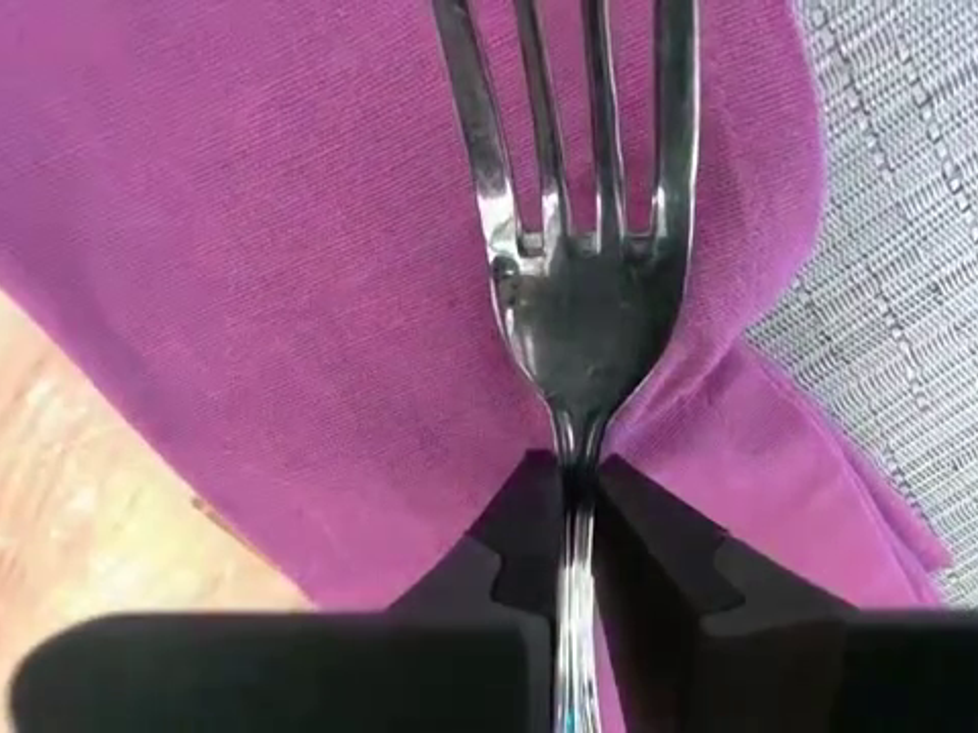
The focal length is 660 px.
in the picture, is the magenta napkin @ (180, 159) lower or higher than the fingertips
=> higher
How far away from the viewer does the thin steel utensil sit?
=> 0.102 metres
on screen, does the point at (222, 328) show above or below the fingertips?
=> above
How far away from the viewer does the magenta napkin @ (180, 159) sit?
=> 0.106 metres
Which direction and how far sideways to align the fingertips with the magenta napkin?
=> 0.065 metres left
